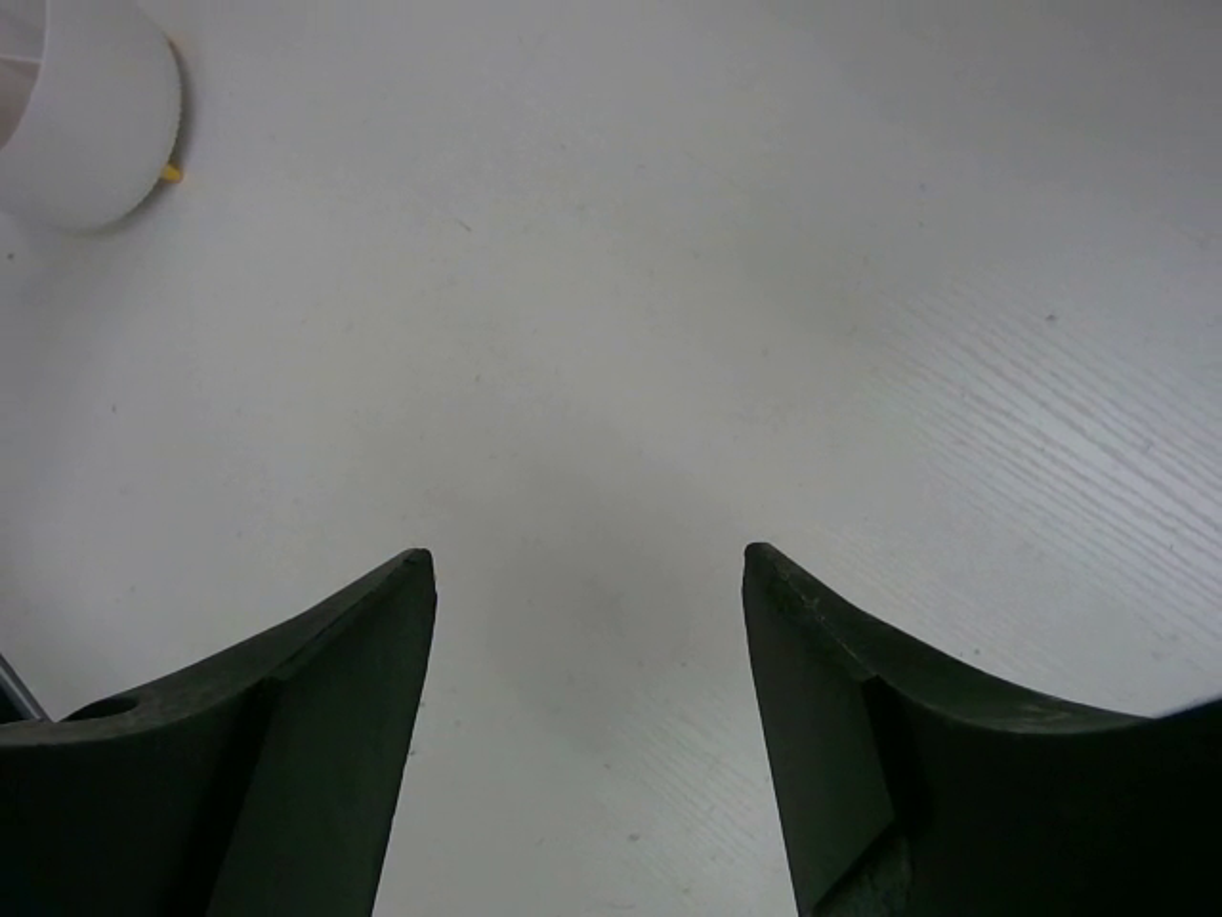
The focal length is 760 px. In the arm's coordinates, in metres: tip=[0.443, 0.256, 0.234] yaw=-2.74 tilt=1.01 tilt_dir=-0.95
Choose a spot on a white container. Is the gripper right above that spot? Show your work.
White container: pixel (77, 106)
Where the gripper would land: (751, 547)
Error right in the picture ≈ -0.334 m
Error up in the picture ≈ 0.234 m
Picture right, in the arm's axes = (cos(yaw), sin(yaw)) = (cos(-2.74), sin(-2.74)) = (-0.920, -0.391)
Picture up, in the arm's axes = (-sin(yaw), cos(yaw)) = (0.391, -0.920)
Move = error right × picture right + error up × picture up = -0.334 × (-0.920, -0.391) + 0.234 × (0.391, -0.920) = (0.399, -0.085) m
Target = tip + move = (0.443, 0.256) + (0.399, -0.085) = (0.842, 0.171) m
Length of the move = √(0.399² + (-0.085)²) = 0.408 m
Lined up (within 0.02 m)? 0.408 ≥ 0.02, so no
